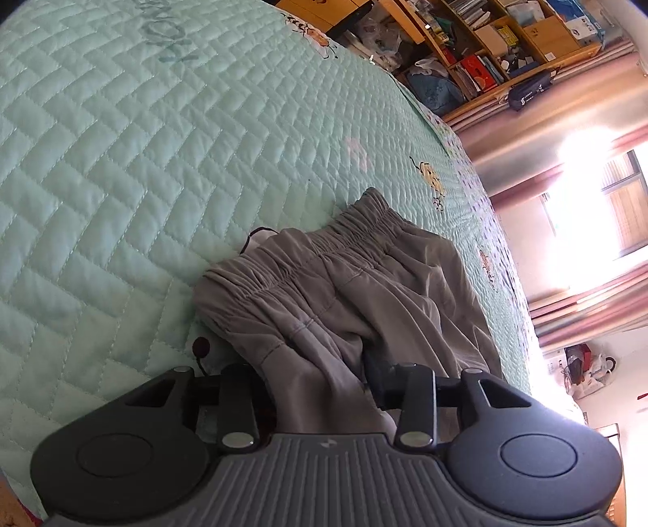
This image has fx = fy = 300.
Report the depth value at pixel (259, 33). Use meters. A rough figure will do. Maybe 0.22 meters.
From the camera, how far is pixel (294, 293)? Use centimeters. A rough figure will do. Roughly 14 centimeters.
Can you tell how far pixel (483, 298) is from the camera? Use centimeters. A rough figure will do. Roughly 51 centimeters from the viewpoint.
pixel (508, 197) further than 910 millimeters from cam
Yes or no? yes
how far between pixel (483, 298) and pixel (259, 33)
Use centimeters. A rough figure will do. Close to 54 centimeters.
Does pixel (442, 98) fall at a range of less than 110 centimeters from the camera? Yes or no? no
